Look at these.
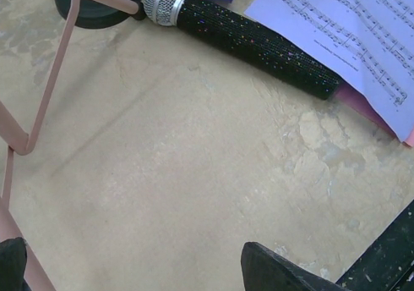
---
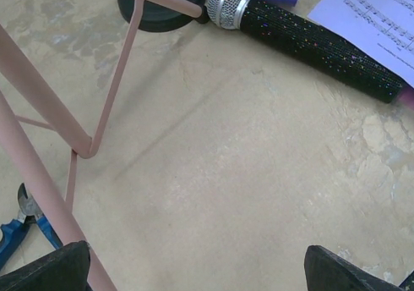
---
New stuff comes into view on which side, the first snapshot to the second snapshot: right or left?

left

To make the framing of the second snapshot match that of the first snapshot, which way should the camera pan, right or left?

right

